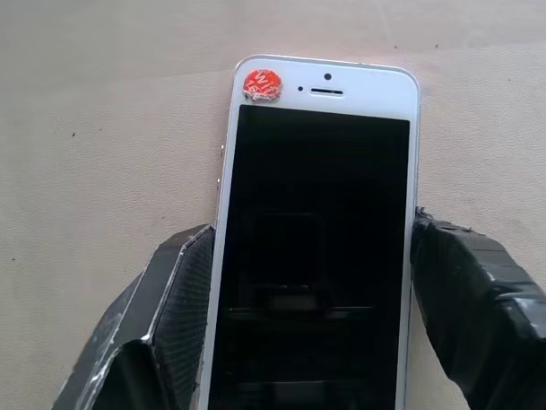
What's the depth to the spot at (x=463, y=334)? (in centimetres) 7
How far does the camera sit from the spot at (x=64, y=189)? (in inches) 4
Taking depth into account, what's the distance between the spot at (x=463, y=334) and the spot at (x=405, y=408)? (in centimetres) 4
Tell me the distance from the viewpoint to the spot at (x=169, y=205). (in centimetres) 11
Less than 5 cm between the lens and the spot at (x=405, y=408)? No
